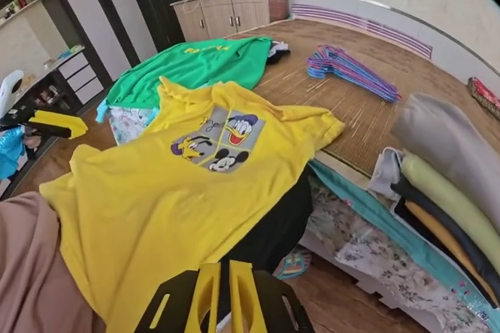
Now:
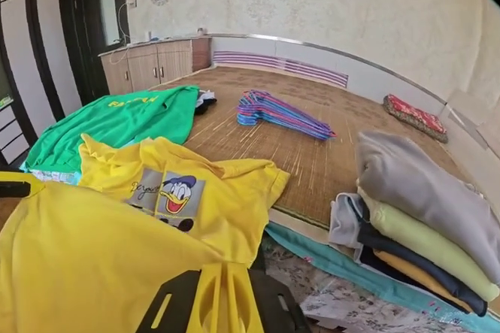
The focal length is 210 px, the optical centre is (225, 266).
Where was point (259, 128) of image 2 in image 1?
[327, 82]
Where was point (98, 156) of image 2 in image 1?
[175, 95]
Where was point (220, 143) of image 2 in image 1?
[287, 91]
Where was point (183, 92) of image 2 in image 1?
[256, 43]
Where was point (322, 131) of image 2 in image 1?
[390, 94]
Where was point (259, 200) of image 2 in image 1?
[309, 141]
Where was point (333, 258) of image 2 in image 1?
[370, 205]
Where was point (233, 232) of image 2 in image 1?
[280, 162]
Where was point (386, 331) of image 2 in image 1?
[415, 303]
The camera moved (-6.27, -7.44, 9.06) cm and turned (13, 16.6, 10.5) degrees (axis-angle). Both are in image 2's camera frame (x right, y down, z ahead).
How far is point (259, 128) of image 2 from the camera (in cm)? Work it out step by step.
In image 1: (327, 82)
Lens distortion: too large to triangulate
Estimated depth ≈ 78.2 cm
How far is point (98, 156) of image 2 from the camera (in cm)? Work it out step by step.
In image 1: (175, 95)
Lens distortion: too large to triangulate
Estimated depth ≈ 52.9 cm
